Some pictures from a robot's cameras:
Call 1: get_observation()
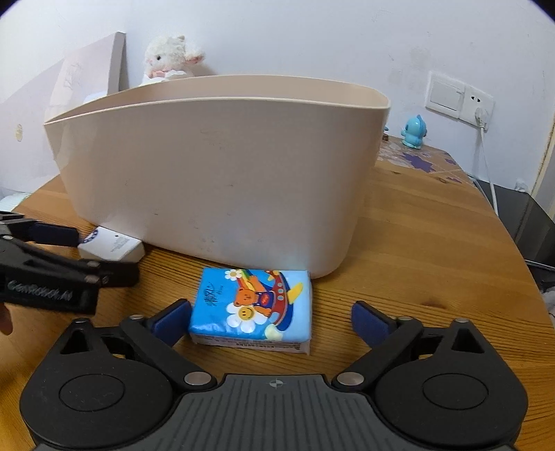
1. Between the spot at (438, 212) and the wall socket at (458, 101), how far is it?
The direct distance between the wall socket at (458, 101) and the spot at (438, 212) works out to 36.9 cm.
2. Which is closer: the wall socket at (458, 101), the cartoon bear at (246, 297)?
Comparing the wall socket at (458, 101) and the cartoon bear at (246, 297), the smaller distance from the camera belongs to the cartoon bear.
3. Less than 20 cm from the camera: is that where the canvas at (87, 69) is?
Nope.
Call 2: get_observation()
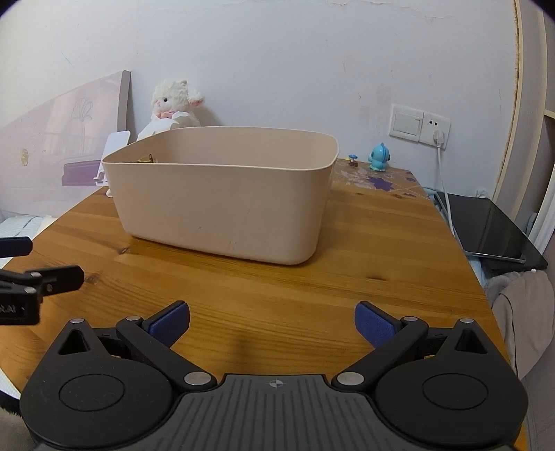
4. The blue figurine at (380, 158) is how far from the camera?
The range from the camera to the blue figurine at (380, 158) is 57.5 cm.
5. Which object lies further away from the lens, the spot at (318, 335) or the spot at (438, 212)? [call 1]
For the spot at (318, 335) versus the spot at (438, 212), the deeper object is the spot at (438, 212).
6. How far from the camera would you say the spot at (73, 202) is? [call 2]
Relative to the camera, the spot at (73, 202) sits at a depth of 80.8 cm.
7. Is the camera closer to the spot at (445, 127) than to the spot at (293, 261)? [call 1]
Nope.
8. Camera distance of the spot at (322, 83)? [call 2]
The scene depth at the spot at (322, 83) is 56.1 cm.
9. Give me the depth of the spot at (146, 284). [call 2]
Relative to the camera, the spot at (146, 284) sits at a depth of 26.6 cm.
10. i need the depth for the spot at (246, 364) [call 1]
In camera coordinates, the spot at (246, 364) has a depth of 13.2 cm.
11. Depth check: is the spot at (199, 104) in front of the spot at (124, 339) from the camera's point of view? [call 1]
Nope.
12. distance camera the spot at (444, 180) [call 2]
The spot at (444, 180) appears at a camera distance of 61.8 cm.
